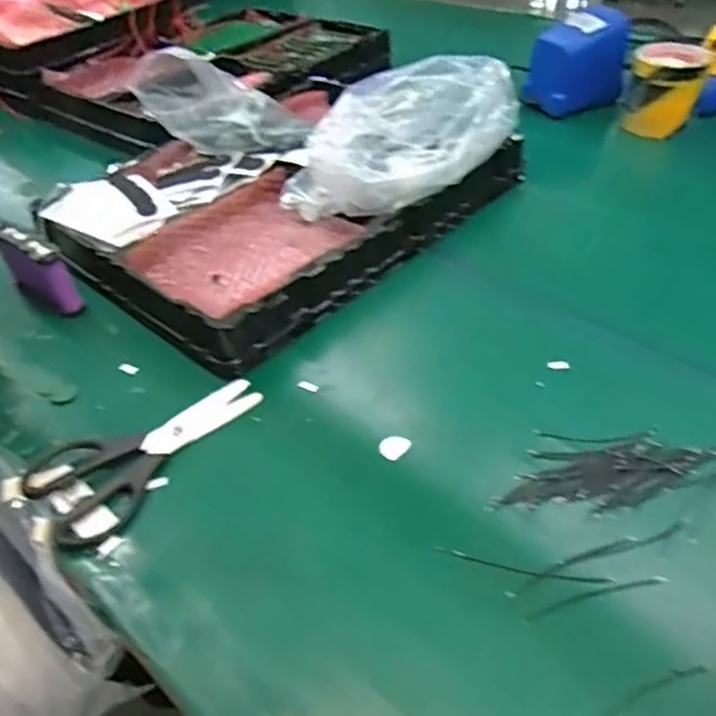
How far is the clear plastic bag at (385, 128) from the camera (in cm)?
69.2
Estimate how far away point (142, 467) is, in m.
0.516
